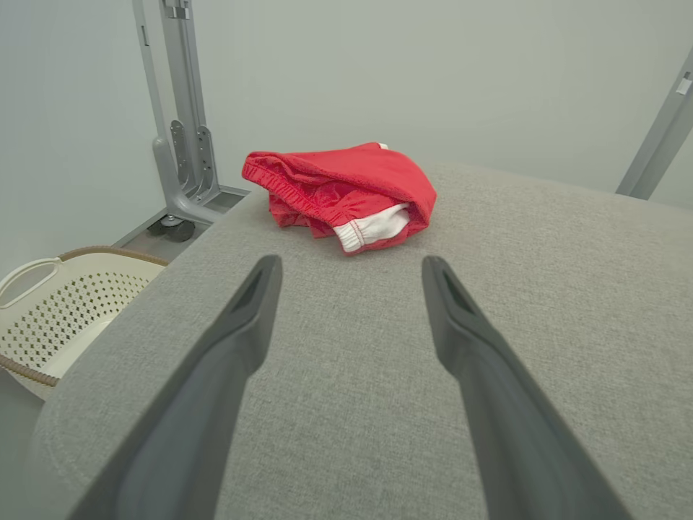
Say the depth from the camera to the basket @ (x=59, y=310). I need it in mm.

600 millimetres

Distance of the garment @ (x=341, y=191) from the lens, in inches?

12.0 inches

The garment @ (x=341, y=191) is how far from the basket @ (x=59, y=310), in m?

0.597 metres

